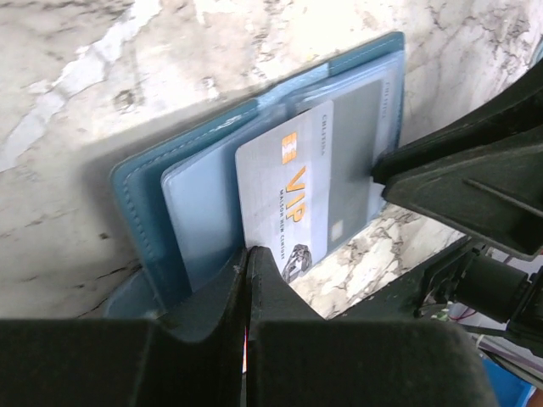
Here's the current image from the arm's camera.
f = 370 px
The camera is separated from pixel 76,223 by 10.8 centimeters.
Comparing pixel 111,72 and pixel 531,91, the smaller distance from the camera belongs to pixel 111,72.
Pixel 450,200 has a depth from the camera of 17.6 centimeters.
